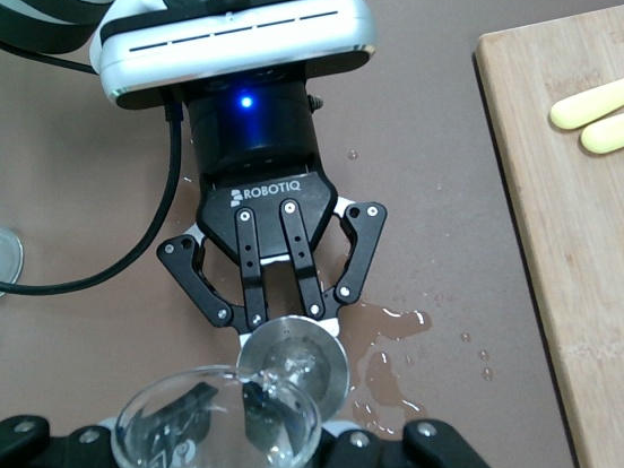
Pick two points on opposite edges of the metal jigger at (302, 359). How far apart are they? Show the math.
True size ≈ 4.9 cm
Opposite edges: (256, 330), (347, 389)
Apparent size = √((347 - 256)² + (389 - 330)²) = 108 px
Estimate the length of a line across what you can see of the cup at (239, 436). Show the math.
True size ≈ 4.9 cm
Opposite edges: (112, 436), (319, 436)
Apparent size = 319 - 112 = 207 px
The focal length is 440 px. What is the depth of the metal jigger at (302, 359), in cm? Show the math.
Distance = focal length · true size / apparent size = 440 · 4.9 / 108 = 20.0 cm
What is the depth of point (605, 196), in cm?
28.5
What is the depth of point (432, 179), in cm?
33.2
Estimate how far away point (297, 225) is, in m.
0.213
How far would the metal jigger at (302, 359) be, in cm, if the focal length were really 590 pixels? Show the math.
Distance = focal length · true size / apparent size = 590 · 4.9 / 108 = 26.8 cm
